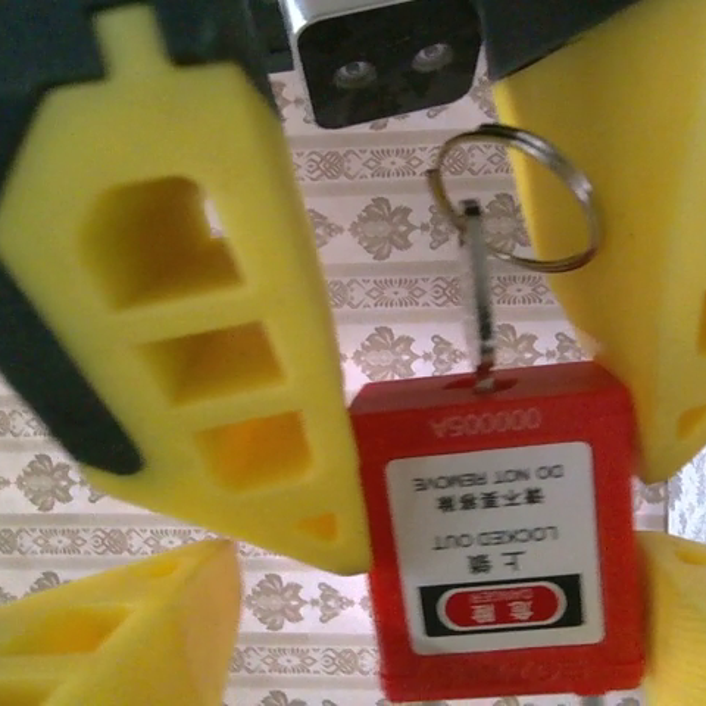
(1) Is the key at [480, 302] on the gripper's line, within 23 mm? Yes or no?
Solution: No
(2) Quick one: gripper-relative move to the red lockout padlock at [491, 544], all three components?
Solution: Right 8 mm; up 16 mm; back 12 mm
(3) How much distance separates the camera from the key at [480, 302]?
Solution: 74 mm
